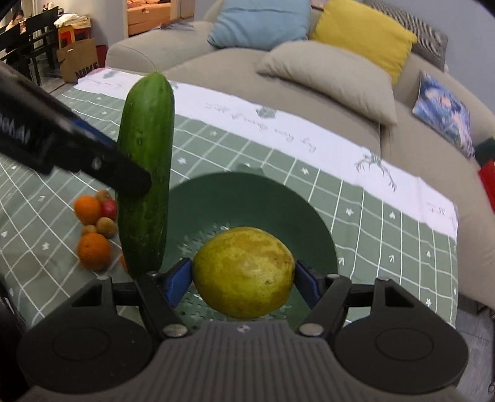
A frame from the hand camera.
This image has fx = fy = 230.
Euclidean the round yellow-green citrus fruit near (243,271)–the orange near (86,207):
25.9cm.
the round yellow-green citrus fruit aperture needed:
5.6cm.
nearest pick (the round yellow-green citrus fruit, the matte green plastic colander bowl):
The round yellow-green citrus fruit.
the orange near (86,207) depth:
25.9cm.
